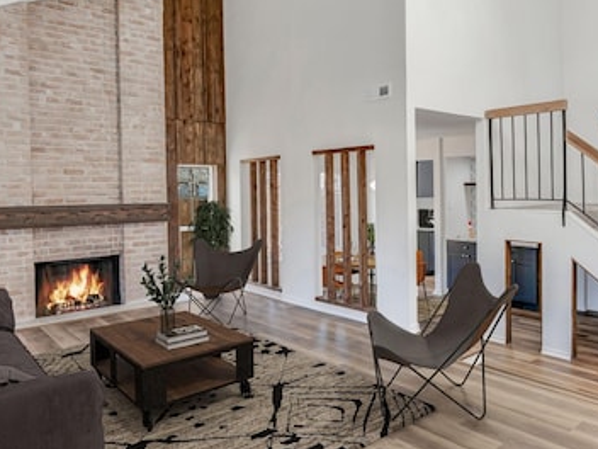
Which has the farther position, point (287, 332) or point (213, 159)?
point (213, 159)

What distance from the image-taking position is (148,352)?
352 centimetres

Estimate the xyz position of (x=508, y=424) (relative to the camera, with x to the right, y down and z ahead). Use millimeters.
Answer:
(1332, 1261, 2997)

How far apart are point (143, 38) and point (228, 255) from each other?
3.18 metres

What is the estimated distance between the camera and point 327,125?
19.2 feet

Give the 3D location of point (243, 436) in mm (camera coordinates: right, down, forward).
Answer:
(-300, 1268, 3166)

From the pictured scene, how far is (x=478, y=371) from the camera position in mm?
3935

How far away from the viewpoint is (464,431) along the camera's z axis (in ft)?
9.77

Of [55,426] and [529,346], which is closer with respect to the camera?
[55,426]

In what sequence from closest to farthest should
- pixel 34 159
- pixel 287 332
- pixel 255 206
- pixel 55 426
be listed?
pixel 55 426
pixel 287 332
pixel 34 159
pixel 255 206

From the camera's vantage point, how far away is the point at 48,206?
627 cm

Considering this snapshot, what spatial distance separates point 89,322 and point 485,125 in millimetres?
5117

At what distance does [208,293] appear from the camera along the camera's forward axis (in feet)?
18.3

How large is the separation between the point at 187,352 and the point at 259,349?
1401 millimetres

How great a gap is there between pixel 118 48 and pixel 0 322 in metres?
3.83

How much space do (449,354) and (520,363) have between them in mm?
1332

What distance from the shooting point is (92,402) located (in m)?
2.31

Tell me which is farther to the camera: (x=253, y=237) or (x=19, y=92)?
(x=253, y=237)

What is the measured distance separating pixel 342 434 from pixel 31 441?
63.1 inches

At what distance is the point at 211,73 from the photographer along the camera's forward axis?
306 inches

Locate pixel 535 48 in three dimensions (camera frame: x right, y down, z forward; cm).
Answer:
(312, -232, 593)

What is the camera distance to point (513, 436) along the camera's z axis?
2855 millimetres

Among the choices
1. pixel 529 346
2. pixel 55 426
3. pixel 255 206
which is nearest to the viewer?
pixel 55 426
